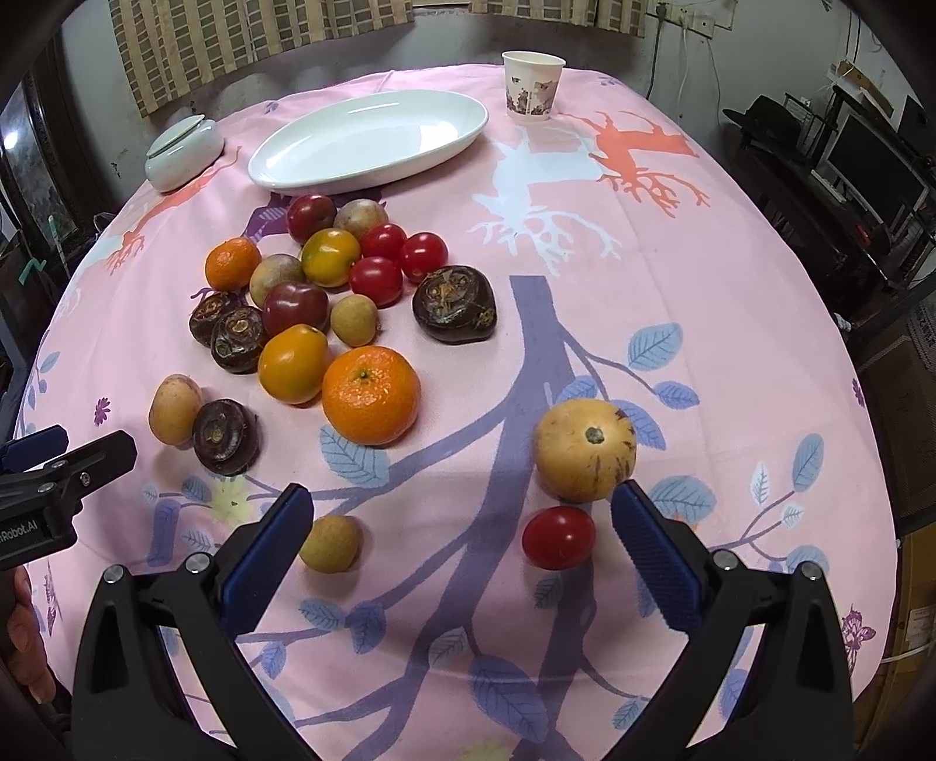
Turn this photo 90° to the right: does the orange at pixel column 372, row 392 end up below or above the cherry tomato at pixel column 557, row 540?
Above
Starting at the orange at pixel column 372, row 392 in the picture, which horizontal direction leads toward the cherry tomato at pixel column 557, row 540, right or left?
Right
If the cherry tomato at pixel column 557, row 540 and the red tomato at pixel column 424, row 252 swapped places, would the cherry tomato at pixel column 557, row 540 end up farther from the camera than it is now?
Yes
